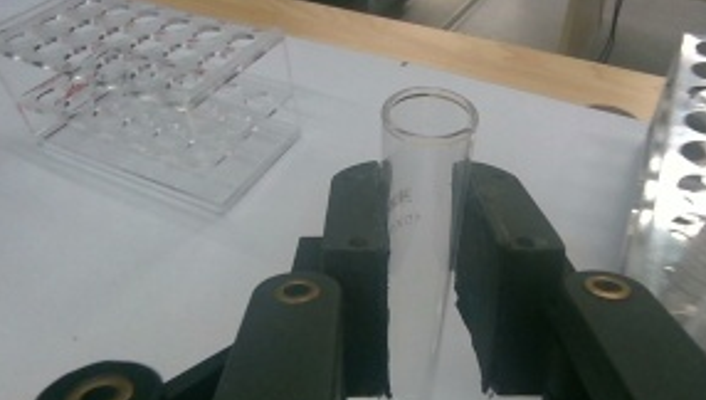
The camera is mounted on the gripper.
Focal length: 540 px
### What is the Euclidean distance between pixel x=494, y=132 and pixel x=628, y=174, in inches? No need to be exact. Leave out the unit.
3

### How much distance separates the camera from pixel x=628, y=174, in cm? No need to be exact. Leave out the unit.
31

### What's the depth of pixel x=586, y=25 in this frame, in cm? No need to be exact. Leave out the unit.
146

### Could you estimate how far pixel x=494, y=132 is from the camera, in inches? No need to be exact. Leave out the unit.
13

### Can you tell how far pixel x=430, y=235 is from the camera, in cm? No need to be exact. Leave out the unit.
9

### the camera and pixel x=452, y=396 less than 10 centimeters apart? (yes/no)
No.

